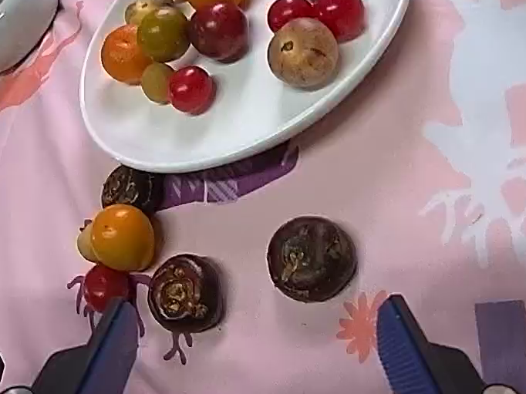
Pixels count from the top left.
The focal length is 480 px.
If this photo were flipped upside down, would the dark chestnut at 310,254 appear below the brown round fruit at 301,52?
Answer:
No
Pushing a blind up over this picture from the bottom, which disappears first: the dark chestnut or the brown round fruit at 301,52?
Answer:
The dark chestnut
